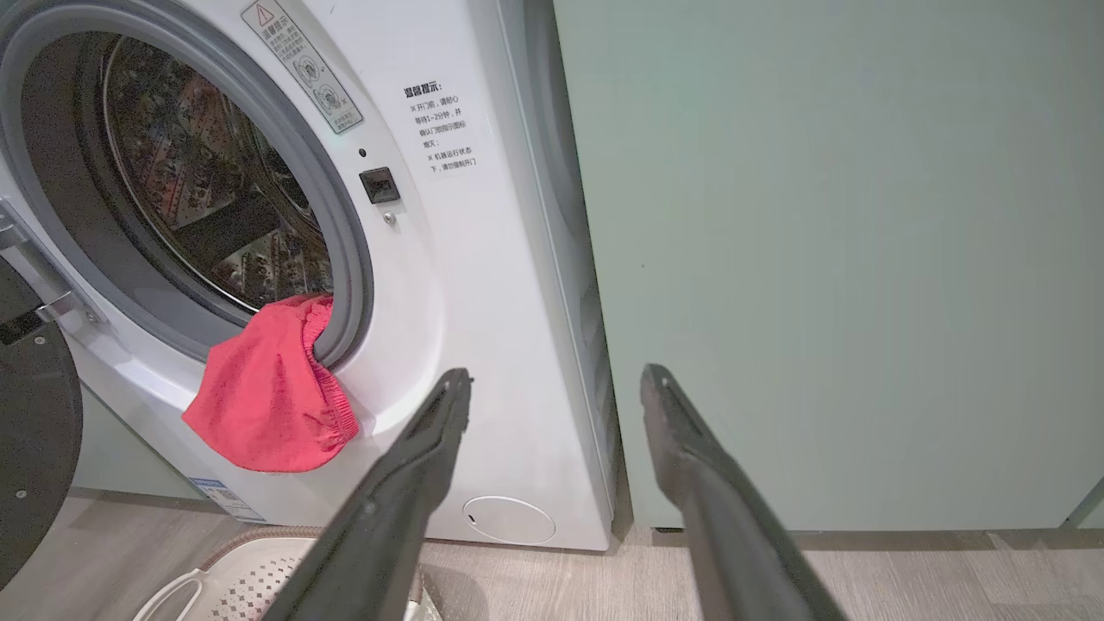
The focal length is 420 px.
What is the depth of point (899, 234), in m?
0.243
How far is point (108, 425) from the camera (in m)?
0.554
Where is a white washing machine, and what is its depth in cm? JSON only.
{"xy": [328, 184], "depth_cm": 29.8}
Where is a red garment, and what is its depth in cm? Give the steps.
Position in the image: (270, 412)
Endpoints: (249, 321), (281, 471)
Span in the image = √((281 - 249)² + (471 - 321)²) = 153 px
True span ≈ 15.3 cm
Depth = focal length · true span / span in the image = 420 · 15.3 / 153 = 42.0 cm
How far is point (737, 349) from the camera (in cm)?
30.9
